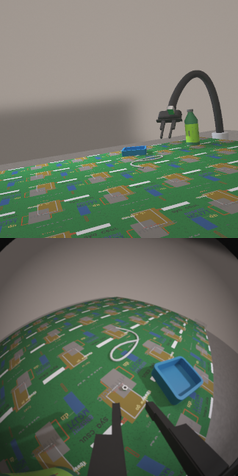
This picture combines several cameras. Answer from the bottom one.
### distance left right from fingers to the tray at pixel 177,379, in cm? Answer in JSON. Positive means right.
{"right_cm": 13.1}

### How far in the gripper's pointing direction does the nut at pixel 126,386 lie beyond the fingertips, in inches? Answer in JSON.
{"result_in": 3.2}

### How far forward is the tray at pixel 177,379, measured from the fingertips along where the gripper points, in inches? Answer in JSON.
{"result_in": 3.7}

